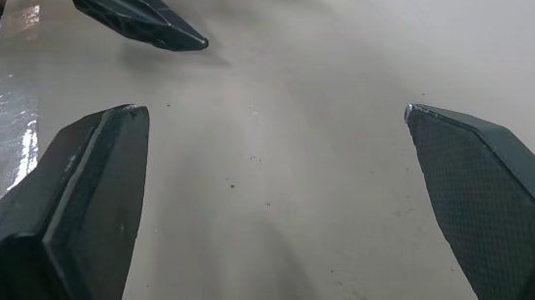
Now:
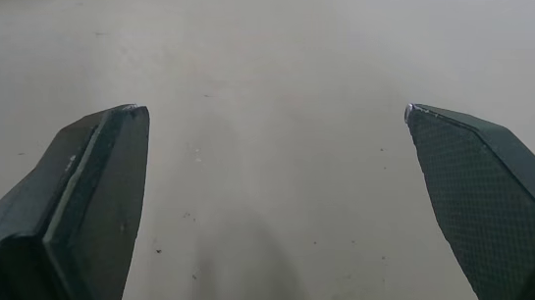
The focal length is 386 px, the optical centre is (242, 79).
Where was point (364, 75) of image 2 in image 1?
[398, 37]
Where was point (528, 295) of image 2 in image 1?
on the gripper
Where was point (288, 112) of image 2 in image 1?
[329, 74]
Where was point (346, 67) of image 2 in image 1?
[379, 32]
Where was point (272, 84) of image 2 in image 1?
[311, 51]
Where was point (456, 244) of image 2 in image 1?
on the gripper
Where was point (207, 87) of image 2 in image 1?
[250, 58]
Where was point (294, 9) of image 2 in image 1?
out of view
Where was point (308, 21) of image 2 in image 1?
out of view
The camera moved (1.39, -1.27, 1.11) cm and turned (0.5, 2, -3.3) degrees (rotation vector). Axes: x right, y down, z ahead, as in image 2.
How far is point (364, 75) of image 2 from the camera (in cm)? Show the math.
Same point in image 1: (398, 37)
Lens distortion: small
Corrected for the turn = (398, 37) rotated by (-0.5, -2, 3.3) degrees = (384, 49)
Disparity in y = 49 − 75 = -26 px
Pixels from centre = 49 − 79 = -30 px
Depth = (focal length × move down − pixels from centre × move ahead) / disparity = (386 × (-1.27) − (-30) × 1.11) / (-26) = (-490.22 − (-33.3)) / (-26) = -456.92 / (-26) = 17.6 cm
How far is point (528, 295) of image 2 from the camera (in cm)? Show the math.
Same point in image 1: it moves with the camera, so can't triangulate
Depth by eye ≈ 6.0 cm
